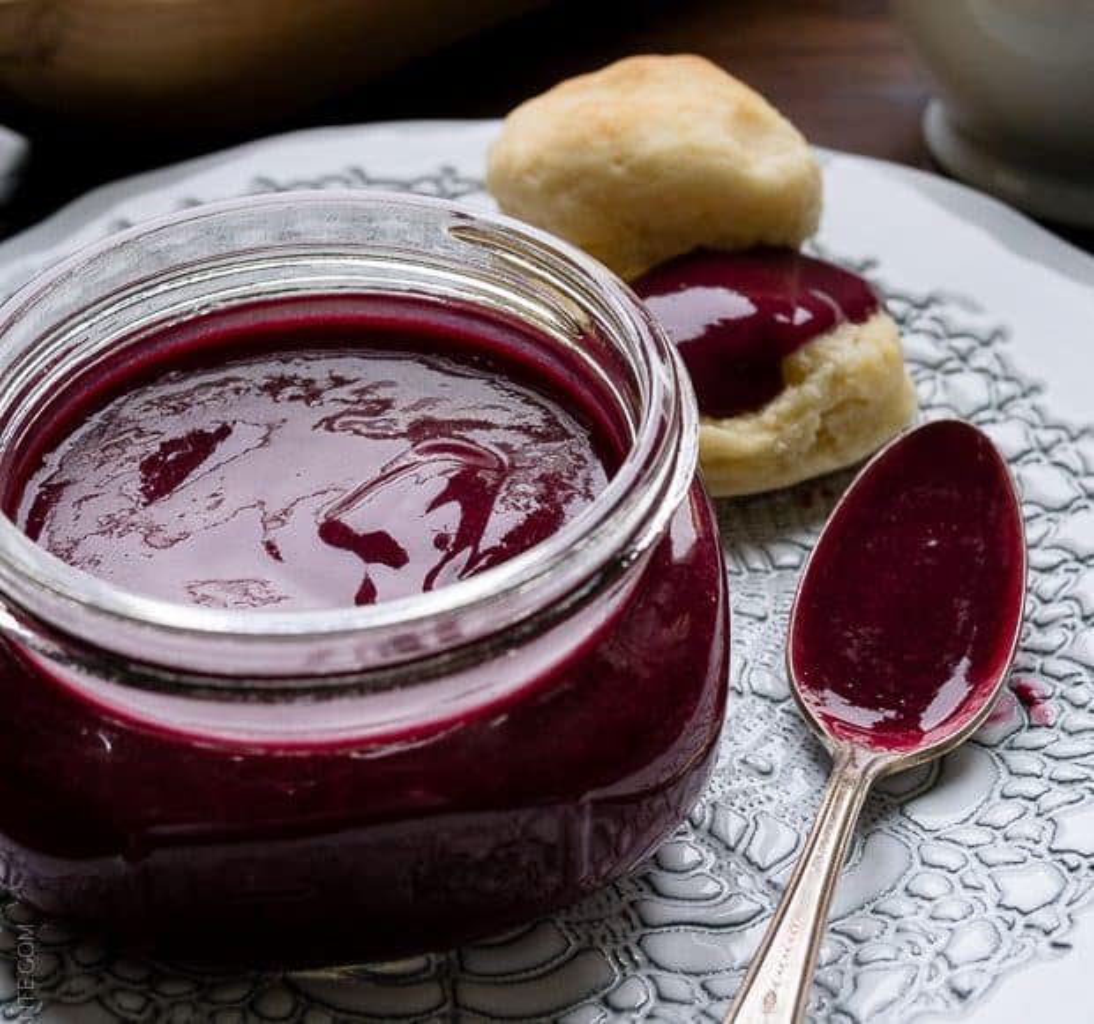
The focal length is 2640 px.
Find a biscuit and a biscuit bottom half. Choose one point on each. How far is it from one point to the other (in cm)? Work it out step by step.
Biscuit: at (657, 165), depth ≈ 37.7 cm
Biscuit bottom half: at (814, 414), depth ≈ 37.0 cm
Offset in the image plane ≈ 4.2 cm
Depth offset = 37.7 − 37.0 = 0.7 cm
Total distance = √(offset in the image plane² + depth offset²) = √(4.2² + 0.7²) = 4.3 cm
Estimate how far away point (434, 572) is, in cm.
29.0
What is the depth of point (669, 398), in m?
0.299
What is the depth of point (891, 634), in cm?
33.6
